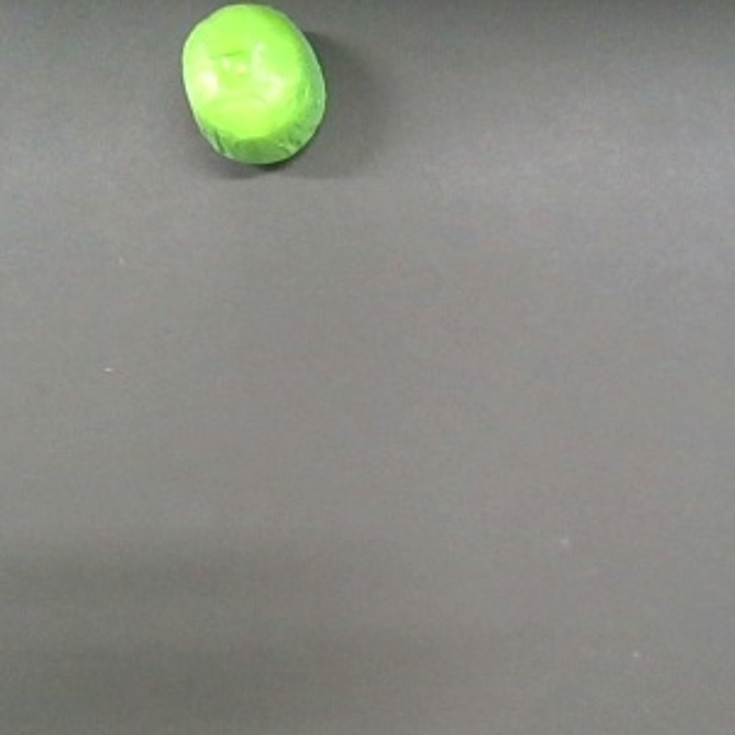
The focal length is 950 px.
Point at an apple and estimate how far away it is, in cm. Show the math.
Pixel: (255, 81)
Edges: (217, 10), (292, 160)
Apparent span = √((292 − 217)² + (160 − 10)²) = 168 px
True span ≈ 8.2 cm
Distance = focal length × true span ÷ apparent span = 950 × 8.2 ÷ 168 = 46.4 cm
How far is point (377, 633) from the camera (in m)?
0.585
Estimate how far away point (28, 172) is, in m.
0.536
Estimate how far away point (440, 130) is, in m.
0.527
